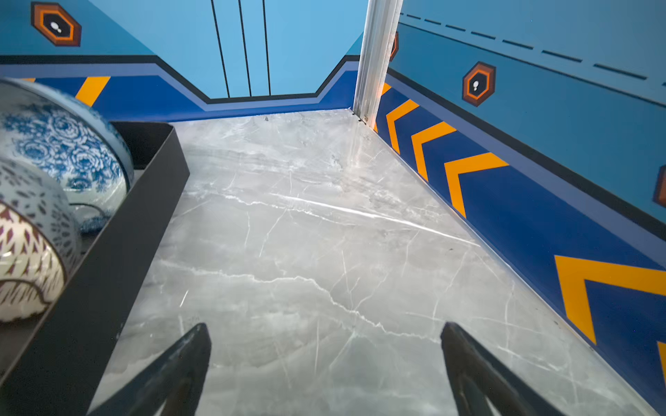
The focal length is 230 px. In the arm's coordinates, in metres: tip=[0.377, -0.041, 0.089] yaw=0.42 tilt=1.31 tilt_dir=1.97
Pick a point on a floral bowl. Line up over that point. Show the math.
Floral bowl: pixel (56, 135)
Going straight down, the gripper lands at: (313, 387)
Error right in the picture ≈ -0.246 m
Error up in the picture ≈ 0.166 m
Picture right, in the arm's axes = (cos(yaw), sin(yaw)) = (cos(0.42), sin(0.42)) = (0.913, 0.408)
Picture up, in the arm's axes = (-sin(yaw), cos(yaw)) = (-0.408, 0.913)
Move = error right * picture right + error up * picture up = -0.246 * (0.913, 0.408) + 0.166 * (-0.408, 0.913) = (-0.292, 0.051) m
Goal = tip + move = (0.377, -0.041) + (-0.292, 0.051) = (0.085, 0.010) m
Length of the move = sqrt((-0.292)^2 + 0.051^2) = 0.296 m
Already lined up (within 0.02 m)? 0.296 >= 0.02, so no
